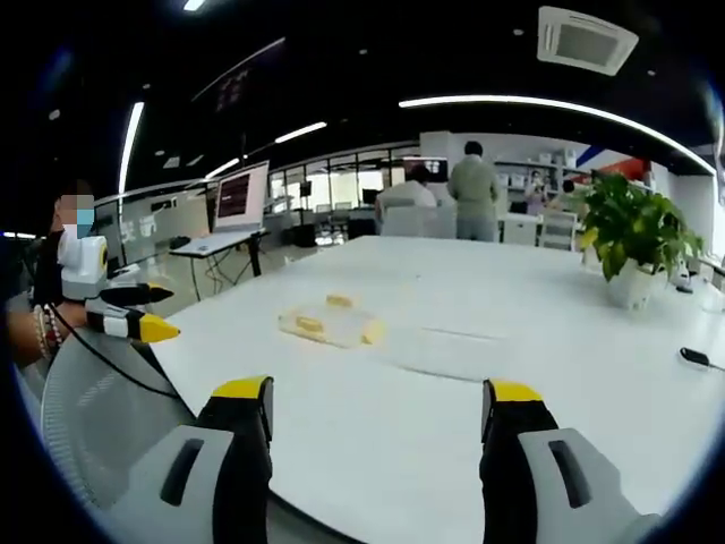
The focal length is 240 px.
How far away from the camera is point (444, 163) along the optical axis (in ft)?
10.622

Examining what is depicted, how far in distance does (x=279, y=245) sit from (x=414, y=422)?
5.399m

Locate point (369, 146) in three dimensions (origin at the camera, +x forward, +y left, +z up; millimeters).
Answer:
(5257, 36, 3163)

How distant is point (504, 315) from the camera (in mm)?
413

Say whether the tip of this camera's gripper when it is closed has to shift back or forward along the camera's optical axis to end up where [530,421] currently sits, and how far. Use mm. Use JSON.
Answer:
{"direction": "back", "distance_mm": 65}

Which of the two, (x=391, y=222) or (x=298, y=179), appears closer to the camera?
(x=391, y=222)

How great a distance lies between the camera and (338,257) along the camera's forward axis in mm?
931

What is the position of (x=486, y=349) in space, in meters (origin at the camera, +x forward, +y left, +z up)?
(0.326, -0.176, -0.112)

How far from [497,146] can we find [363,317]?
5794mm

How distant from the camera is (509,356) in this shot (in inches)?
11.83

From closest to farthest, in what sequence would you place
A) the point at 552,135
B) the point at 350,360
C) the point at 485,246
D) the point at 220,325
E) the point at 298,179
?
1. the point at 350,360
2. the point at 220,325
3. the point at 485,246
4. the point at 552,135
5. the point at 298,179

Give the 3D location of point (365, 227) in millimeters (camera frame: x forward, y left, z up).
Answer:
(4781, 120, 993)

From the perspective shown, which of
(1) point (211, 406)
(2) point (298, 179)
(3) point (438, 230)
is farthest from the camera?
(2) point (298, 179)

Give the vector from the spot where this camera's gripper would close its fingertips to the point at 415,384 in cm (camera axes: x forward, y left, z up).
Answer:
(14.9, -4.4, -8.1)

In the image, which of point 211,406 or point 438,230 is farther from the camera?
point 438,230

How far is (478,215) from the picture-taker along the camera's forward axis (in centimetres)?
239.0

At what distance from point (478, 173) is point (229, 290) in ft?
8.447

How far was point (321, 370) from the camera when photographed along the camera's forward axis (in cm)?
31.4

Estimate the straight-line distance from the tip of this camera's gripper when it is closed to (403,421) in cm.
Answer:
14.1

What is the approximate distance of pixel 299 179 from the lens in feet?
18.658

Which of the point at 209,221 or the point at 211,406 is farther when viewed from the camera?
the point at 209,221

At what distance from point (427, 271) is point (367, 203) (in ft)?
16.223

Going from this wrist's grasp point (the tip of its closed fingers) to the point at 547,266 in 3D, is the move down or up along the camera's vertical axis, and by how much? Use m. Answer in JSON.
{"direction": "up", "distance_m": 0.088}

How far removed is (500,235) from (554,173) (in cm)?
339.3

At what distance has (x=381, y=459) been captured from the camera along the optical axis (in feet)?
0.585

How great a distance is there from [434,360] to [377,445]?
0.157m

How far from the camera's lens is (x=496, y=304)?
1.509 feet
